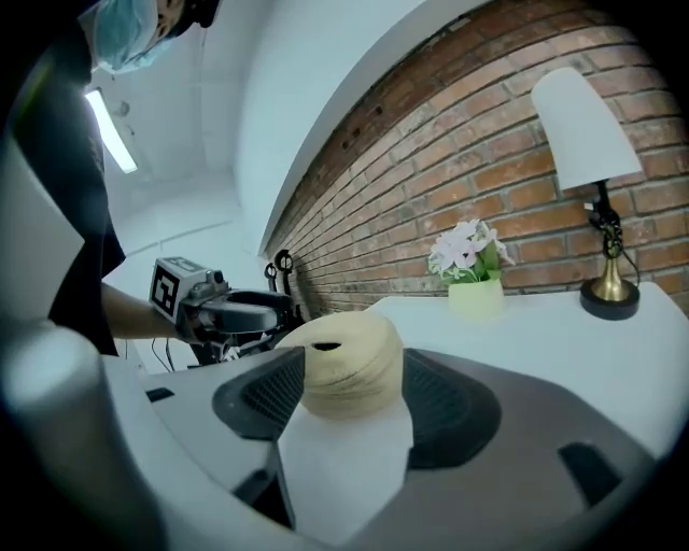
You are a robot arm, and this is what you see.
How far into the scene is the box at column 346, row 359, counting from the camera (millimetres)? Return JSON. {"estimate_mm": 194}
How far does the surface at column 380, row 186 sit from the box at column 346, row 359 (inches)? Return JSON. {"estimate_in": 20.7}
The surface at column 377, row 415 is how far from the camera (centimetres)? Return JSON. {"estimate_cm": 18.0}
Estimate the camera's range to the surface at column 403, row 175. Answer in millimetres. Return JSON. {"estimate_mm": 435}
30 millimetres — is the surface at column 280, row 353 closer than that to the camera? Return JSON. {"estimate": false}
